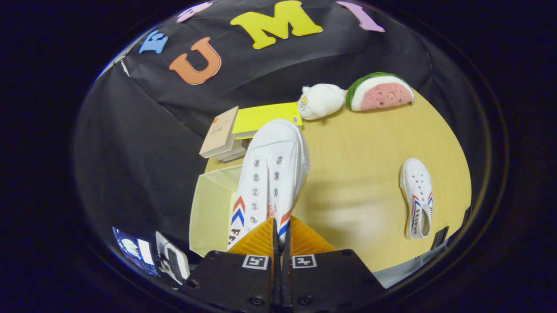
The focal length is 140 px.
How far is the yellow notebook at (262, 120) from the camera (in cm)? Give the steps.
True span ≈ 25.9 cm
Opposite edges: (233, 125), (299, 114)
Span in pixels = √((299 − 233)² + (125 − 114)²) = 67 px
Distance = focal length × true span / span in pixels = 140 × 25.9 / 67 = 54.1 cm
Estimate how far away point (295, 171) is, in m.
0.13
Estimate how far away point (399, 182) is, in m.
0.27
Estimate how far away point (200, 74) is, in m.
0.53
